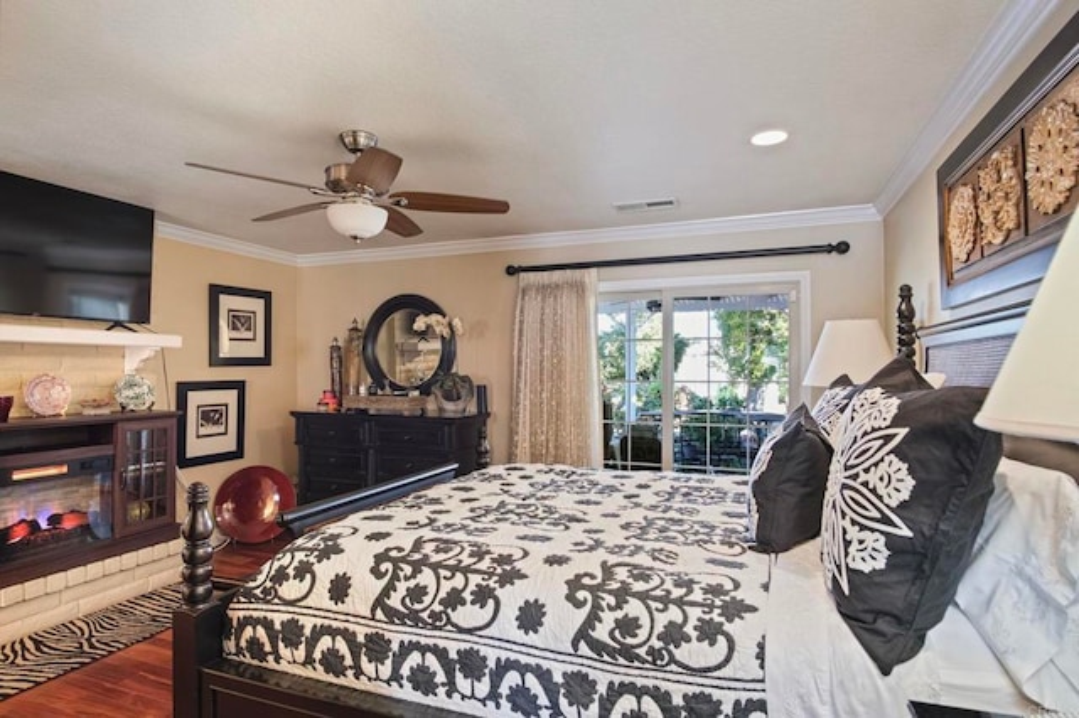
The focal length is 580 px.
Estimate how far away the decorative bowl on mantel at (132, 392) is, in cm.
382.6
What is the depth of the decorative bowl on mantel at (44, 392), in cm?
344.7
